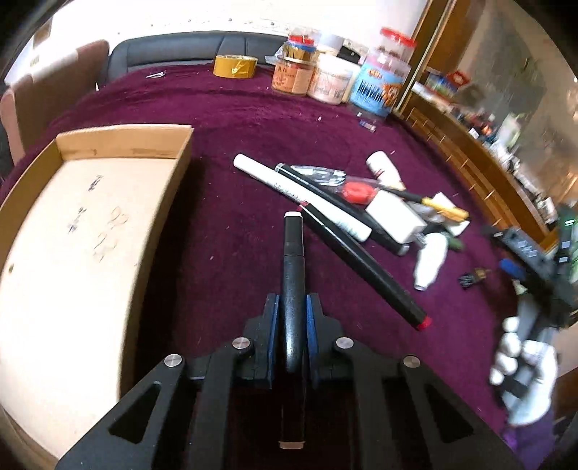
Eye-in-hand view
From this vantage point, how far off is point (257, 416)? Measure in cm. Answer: It's about 9.5 cm away.
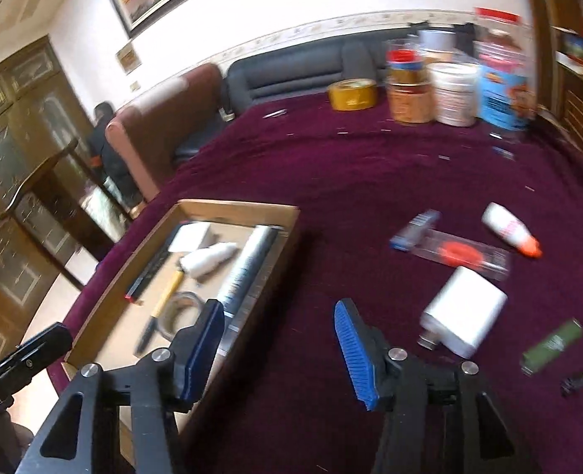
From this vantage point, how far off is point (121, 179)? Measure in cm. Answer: It's about 123.6 cm away.
